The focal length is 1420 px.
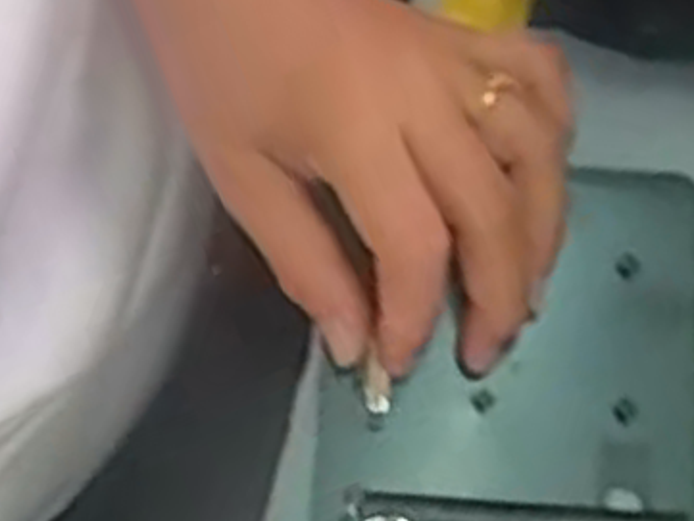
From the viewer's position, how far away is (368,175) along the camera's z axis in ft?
1.272

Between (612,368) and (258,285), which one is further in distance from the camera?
(258,285)

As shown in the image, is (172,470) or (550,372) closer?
(550,372)

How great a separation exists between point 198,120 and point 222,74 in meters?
0.016

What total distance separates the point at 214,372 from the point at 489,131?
0.275 m

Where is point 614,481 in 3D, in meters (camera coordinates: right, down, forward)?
(0.078, 0.065, 0.416)

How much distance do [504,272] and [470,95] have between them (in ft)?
0.170

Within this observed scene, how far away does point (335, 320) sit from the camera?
41.4 cm

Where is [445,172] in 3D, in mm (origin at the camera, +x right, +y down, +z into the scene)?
(27, -24, 393)

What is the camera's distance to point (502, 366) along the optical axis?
16.50 inches

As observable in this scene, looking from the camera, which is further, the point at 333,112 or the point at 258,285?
the point at 258,285

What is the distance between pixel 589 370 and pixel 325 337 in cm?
8.0

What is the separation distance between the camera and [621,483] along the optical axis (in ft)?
1.365

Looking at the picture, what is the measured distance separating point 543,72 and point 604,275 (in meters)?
0.064

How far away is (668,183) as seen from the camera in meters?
0.440

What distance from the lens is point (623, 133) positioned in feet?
1.468

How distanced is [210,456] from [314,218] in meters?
0.249

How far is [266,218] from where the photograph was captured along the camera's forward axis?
1.364 feet

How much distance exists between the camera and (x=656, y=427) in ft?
1.376

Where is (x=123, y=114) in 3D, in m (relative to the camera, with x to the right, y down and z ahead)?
(-0.073, -0.048, 0.461)

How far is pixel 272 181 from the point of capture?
0.414 m
